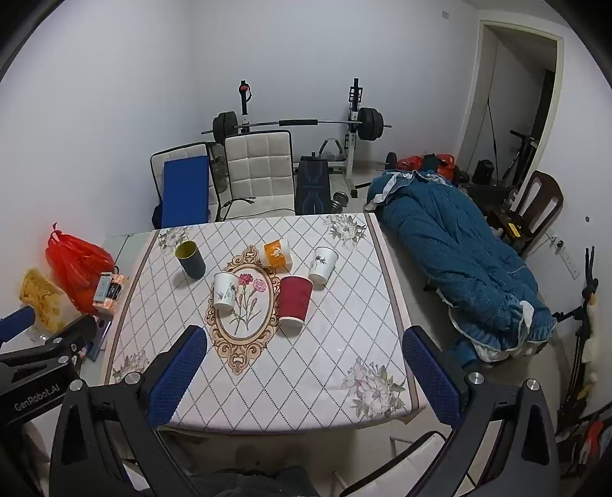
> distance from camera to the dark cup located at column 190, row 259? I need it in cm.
Around 62.0 cm.
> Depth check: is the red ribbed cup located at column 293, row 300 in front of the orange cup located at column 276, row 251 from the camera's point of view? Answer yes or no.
Yes.
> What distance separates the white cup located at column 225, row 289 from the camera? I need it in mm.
Around 595 mm.
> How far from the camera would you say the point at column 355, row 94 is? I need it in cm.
Around 168.4 cm.
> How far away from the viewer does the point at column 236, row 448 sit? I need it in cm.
Around 86.6 cm.
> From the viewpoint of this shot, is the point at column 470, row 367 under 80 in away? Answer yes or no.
Yes.
